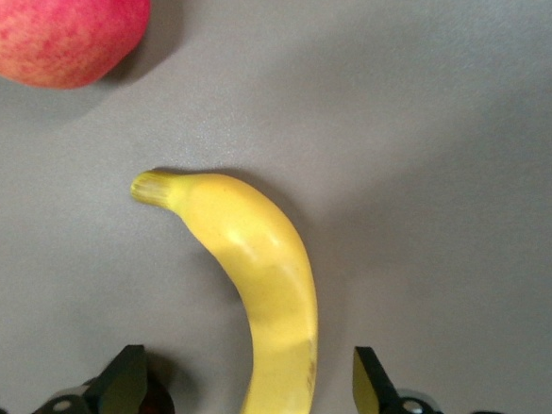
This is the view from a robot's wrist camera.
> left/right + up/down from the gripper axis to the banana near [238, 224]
To center the banana near [238, 224] on the tool axis, the gripper moves 0.5 cm to the left and 6.4 cm up.
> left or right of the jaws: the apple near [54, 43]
Measured against the claw, the apple near [54, 43] lies left.
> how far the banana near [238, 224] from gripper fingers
The separation between the fingertips and the banana near [238, 224] measures 6.4 cm.
